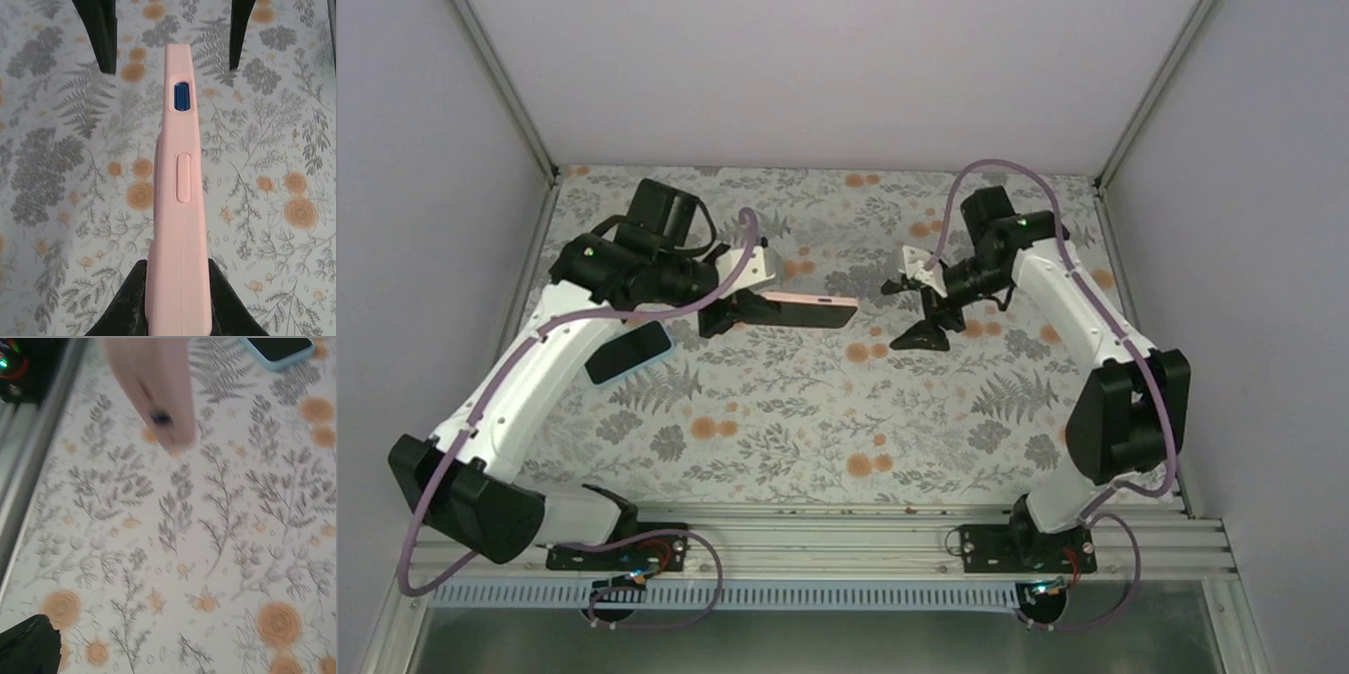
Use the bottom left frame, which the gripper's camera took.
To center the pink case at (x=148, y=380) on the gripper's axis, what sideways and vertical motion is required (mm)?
left 14 mm, up 69 mm
